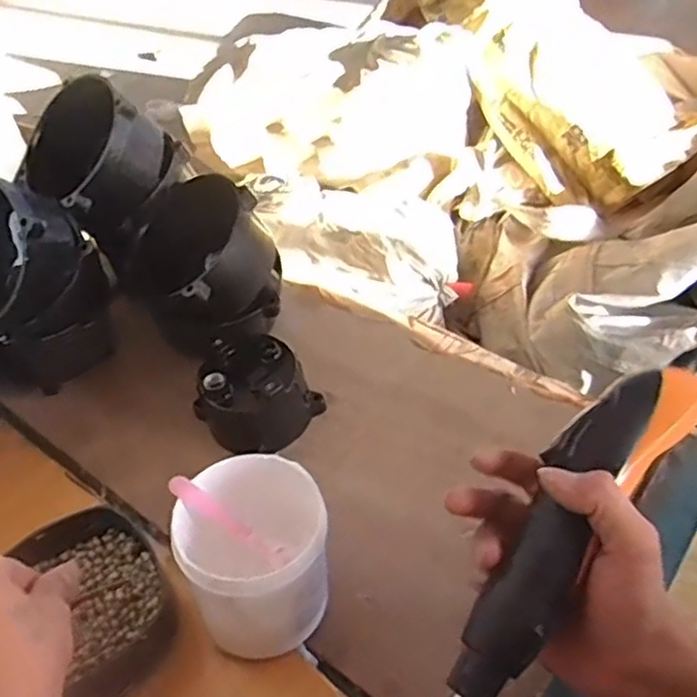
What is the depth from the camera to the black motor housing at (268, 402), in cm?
58.4
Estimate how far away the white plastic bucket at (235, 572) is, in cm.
45.3
